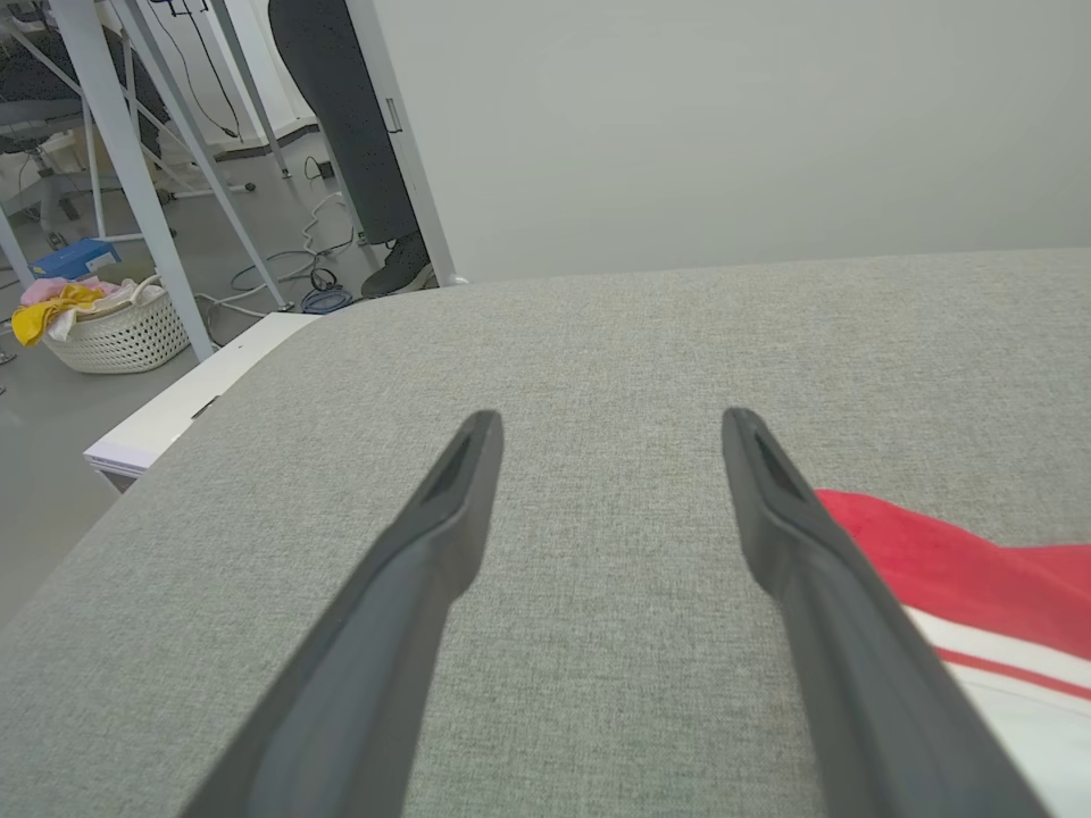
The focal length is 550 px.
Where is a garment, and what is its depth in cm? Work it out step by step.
Pixel: (31, 316)
Edges: (15, 334), (83, 286)
Size in pixels = sqrt((83 - 15)**2 + (334 - 286)**2) = 83 px
True size ~ 16.5 cm
Distance = focal length * true size / size in pixels = 550 * 16.5 / 83 = 109.3 cm
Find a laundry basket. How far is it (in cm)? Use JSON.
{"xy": [122, 342], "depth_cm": 114.5}
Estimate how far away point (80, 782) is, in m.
0.177
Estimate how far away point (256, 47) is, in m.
2.392
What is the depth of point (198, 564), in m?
0.248
